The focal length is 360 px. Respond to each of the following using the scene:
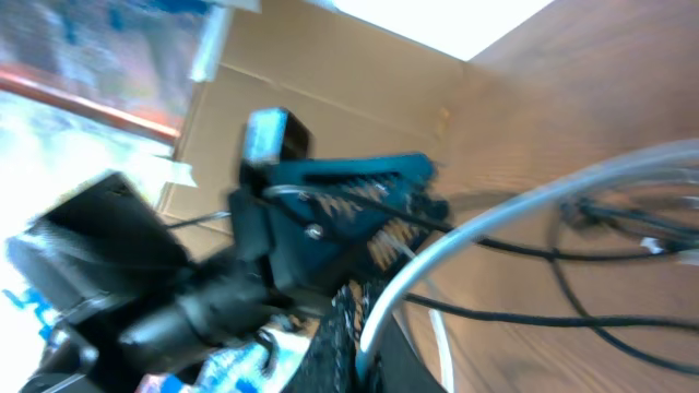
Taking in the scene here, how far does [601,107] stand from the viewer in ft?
1.336

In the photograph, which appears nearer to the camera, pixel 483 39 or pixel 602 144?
pixel 602 144

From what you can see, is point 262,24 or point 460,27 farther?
point 262,24

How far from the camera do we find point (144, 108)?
825 mm

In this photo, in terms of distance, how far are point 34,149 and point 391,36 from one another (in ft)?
2.891

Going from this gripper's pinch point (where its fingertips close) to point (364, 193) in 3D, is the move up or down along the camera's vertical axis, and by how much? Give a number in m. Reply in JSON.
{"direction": "up", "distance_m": 0.035}

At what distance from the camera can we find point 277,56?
2.818 ft

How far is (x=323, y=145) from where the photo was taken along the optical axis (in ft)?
2.911

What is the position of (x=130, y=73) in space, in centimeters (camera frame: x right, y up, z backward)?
(-50.1, 28.1, -81.6)

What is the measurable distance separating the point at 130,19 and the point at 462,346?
0.963 metres

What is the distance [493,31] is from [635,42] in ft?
1.255

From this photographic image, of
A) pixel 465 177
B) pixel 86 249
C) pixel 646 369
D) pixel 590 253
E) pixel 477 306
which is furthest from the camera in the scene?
pixel 465 177

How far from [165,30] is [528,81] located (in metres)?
0.786

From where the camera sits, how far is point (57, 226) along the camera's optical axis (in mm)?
171

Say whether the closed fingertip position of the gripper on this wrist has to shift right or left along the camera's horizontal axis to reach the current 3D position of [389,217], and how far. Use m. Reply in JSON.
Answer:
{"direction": "right", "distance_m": 0.020}

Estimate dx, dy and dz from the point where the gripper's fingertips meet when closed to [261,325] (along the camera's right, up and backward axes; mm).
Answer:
(-45, -35, -94)

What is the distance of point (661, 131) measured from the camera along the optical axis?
32.8 centimetres

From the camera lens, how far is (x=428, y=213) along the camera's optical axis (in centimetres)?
20.8

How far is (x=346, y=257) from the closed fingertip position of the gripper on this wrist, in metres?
0.060

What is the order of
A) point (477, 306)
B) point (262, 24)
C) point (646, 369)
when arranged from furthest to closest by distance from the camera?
1. point (262, 24)
2. point (477, 306)
3. point (646, 369)

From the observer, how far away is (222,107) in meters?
0.848

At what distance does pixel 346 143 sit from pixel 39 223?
2.473 ft

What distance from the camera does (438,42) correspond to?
857 millimetres

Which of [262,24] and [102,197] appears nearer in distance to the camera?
[102,197]

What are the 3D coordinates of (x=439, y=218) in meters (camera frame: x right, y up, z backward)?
(0.055, -0.014, -0.208)

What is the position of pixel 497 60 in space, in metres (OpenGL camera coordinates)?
(0.306, 0.272, -0.713)

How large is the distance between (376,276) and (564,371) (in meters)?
0.285
